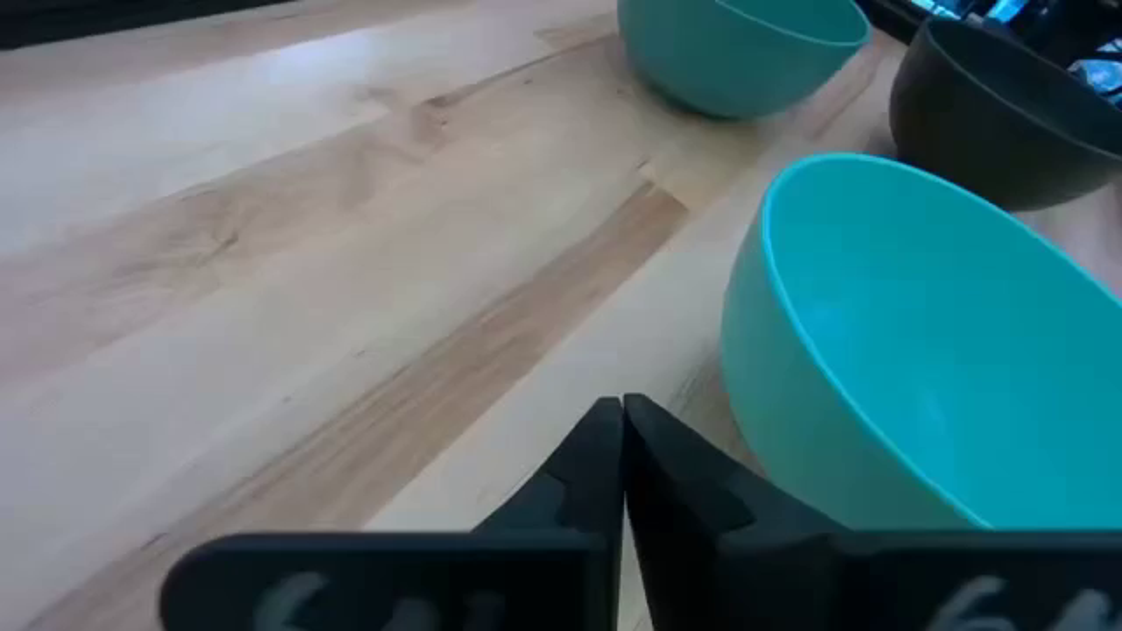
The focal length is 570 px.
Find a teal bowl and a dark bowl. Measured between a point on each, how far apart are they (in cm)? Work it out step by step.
Teal bowl: at (738, 55), depth ≈ 28.4 cm
Dark bowl: at (1003, 125), depth ≈ 30.5 cm
Gap in the image plane ≈ 15.3 cm
Depth gap = 30.5 − 28.4 = 2.1 cm
Distance = √(gap in the image plane² + depth gap²) = √(15.3² + 2.1²) = 15.4 cm
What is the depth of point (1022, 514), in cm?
18.1
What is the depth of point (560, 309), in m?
0.22
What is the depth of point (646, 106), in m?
0.33
